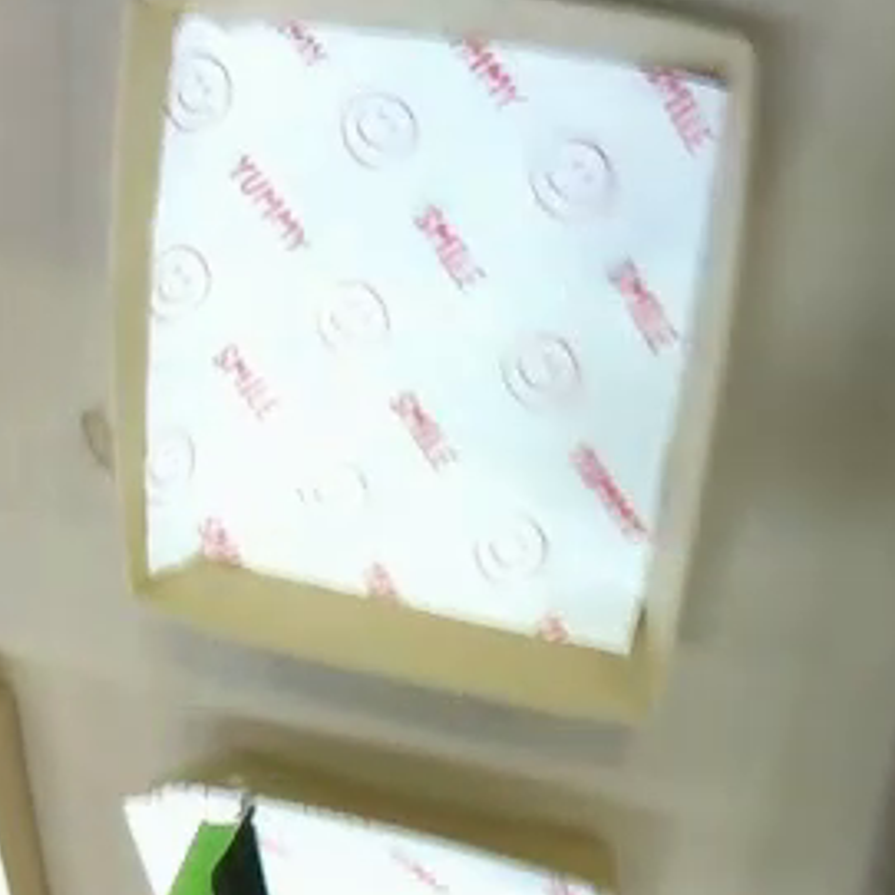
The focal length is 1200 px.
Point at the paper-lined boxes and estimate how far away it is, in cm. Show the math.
Pixel: (421, 341)
Edges: (120, 298), (723, 378)
Apparent span = sqrt((723 - 120)^2 + (378 - 298)^2) = 608 px
Actual span: about 13.8 cm
Distance = focal length * actual span / apparent span = 1200 * 13.8 / 608 = 27.2 cm
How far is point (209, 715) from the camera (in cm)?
32.5
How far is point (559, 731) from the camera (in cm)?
30.3
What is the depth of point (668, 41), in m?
0.232
